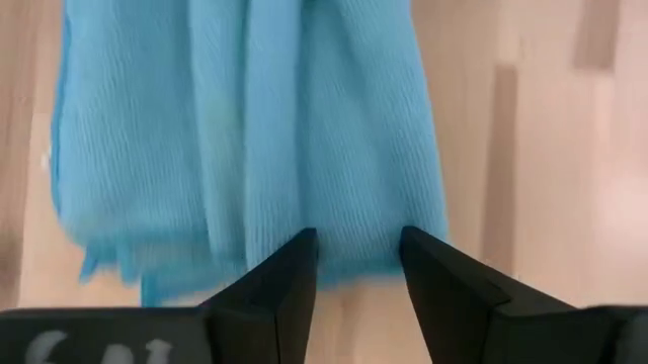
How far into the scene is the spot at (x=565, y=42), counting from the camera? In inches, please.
Approximately 4.7 inches.
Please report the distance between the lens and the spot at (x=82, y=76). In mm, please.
Somewhere near 108 millimetres.
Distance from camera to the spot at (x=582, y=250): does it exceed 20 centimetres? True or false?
False.
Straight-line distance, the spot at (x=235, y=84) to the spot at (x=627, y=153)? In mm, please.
Around 144 millimetres, point to point.
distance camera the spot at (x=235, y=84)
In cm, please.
Roughly 11.1 centimetres.
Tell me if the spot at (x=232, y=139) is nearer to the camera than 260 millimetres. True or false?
True.
